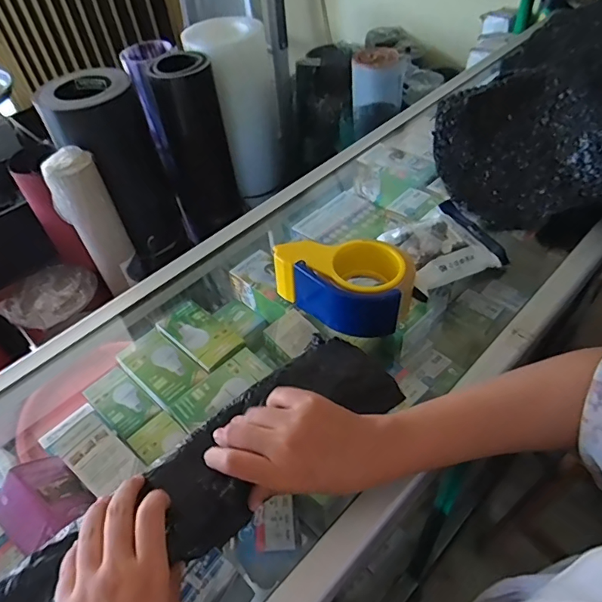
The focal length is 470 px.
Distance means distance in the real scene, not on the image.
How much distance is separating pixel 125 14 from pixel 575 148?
7.588ft

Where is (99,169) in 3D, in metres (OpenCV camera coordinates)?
(-0.511, -0.330, 1.221)

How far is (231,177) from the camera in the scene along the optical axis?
1.485 meters

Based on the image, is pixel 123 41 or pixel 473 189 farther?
pixel 123 41

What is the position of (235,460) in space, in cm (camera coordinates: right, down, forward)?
(-4.6, 11.1, 32.1)

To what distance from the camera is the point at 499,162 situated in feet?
2.178

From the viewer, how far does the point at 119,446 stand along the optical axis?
1.631ft

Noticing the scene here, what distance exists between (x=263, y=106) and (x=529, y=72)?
1.075m

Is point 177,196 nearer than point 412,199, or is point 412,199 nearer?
point 412,199

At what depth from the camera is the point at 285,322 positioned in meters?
0.598

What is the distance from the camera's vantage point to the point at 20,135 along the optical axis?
1.824 metres

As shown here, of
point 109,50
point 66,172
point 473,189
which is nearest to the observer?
point 473,189

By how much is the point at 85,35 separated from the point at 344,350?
2.330 m

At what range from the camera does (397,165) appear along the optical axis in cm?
72.1

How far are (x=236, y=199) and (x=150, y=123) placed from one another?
33.2 cm

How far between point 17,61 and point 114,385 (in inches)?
77.14

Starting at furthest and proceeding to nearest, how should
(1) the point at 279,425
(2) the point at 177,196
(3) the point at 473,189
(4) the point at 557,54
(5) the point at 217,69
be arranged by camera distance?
1. (2) the point at 177,196
2. (5) the point at 217,69
3. (4) the point at 557,54
4. (3) the point at 473,189
5. (1) the point at 279,425

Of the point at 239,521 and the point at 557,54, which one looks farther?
the point at 557,54

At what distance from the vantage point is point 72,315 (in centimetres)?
138.5

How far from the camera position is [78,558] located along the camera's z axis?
0.292 metres

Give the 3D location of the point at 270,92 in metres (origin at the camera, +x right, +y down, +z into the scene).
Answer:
(-0.100, -0.686, 1.609)

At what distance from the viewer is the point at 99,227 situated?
1.261 metres

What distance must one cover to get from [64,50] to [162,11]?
0.529 m
